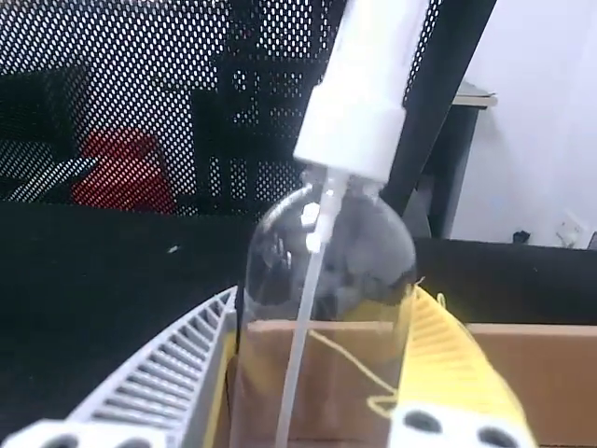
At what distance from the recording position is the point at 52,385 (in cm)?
18.2

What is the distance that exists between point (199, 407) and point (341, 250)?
4.3 centimetres

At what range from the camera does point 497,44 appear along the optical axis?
4.330 feet

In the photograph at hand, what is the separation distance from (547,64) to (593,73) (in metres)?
0.14

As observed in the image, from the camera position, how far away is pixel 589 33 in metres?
1.14

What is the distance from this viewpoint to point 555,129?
127.6cm

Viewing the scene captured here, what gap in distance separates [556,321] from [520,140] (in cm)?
127.0

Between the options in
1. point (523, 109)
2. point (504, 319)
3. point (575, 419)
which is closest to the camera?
point (575, 419)

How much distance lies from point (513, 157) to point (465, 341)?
4.765ft

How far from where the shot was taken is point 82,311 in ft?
0.74

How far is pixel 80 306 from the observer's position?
0.23 meters

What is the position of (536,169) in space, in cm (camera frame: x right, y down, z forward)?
(78.1, -15.3, 133.6)

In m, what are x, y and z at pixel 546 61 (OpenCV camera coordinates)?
(0.757, -0.460, 1.244)

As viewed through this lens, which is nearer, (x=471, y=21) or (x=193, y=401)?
(x=193, y=401)

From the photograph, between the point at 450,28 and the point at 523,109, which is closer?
the point at 450,28

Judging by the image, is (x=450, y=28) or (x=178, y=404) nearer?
(x=178, y=404)

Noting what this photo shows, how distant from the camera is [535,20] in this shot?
1237mm

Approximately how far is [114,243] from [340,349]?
23.1 cm

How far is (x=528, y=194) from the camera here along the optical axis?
1.37m

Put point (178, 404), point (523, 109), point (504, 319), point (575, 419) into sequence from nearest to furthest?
point (178, 404) < point (575, 419) < point (504, 319) < point (523, 109)

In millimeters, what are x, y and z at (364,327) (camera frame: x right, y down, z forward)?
(17, 24, 93)

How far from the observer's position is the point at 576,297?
0.879 ft

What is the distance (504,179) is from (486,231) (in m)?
0.19
